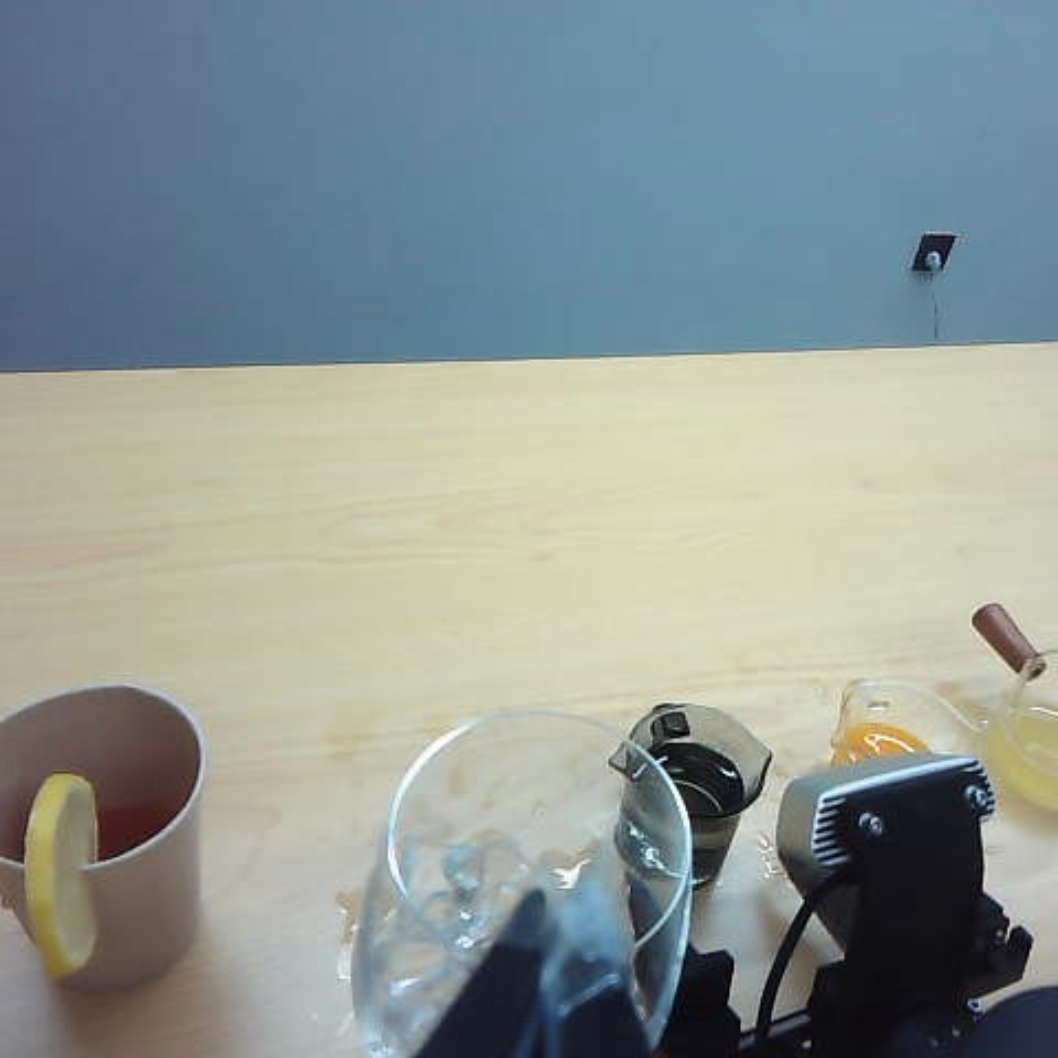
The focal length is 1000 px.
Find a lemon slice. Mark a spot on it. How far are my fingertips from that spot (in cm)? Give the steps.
Where the fingertips would meet: at (555, 932), depth: about 9.5 cm
Lemon slice: at (65, 805), depth: about 29.0 cm
Ahead = object depth - fingertip depth = 29.0 - 9.5 = 19.5 cm
Right of the fingertips: about -16.1 cm
Down from the fingertips: about 4.1 cm
Distance = sqrt(ahead^2 + right^2 + down^2) = sqrt(19.5^2 + (-16.1)^2 + 4.1^2) = 25.6 cm
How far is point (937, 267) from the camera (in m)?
2.32
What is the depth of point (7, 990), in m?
0.35
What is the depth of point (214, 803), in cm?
42.6
